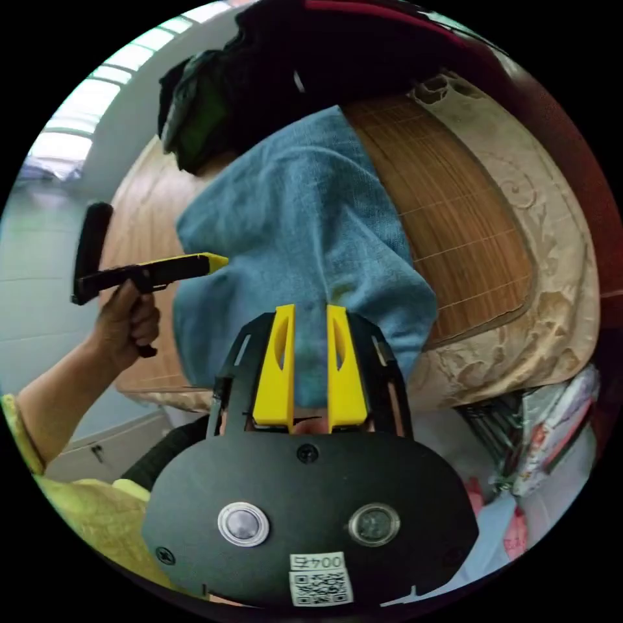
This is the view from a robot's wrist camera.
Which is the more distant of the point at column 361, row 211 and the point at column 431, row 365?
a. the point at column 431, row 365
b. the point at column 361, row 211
a
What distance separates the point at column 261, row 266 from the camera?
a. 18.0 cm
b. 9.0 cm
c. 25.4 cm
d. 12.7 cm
a
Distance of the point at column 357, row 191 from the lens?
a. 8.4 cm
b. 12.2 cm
b
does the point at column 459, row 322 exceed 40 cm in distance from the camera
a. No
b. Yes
a
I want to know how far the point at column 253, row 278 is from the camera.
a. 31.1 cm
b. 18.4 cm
b
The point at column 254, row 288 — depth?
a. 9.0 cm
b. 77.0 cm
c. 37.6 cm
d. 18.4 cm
d
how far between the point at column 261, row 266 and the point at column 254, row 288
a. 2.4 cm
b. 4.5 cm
a
